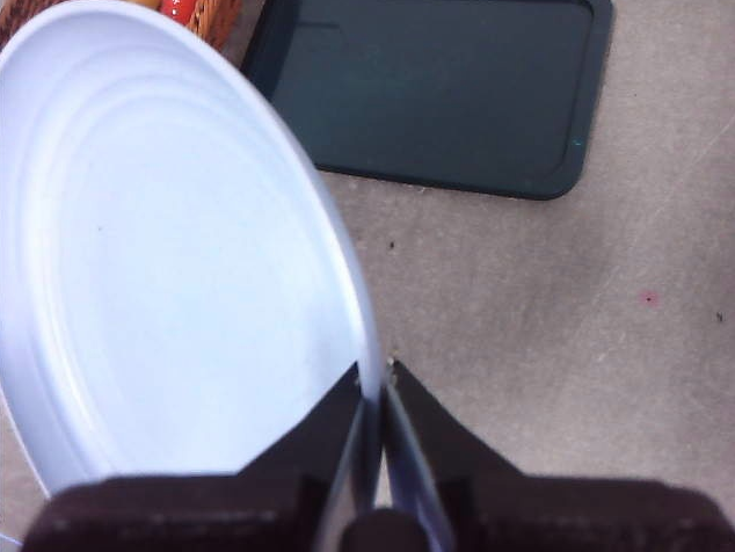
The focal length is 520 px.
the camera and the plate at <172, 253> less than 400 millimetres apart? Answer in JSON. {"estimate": true}
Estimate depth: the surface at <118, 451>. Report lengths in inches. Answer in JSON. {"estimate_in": 8.3}
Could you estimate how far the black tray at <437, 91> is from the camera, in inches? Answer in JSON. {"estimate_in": 14.7}
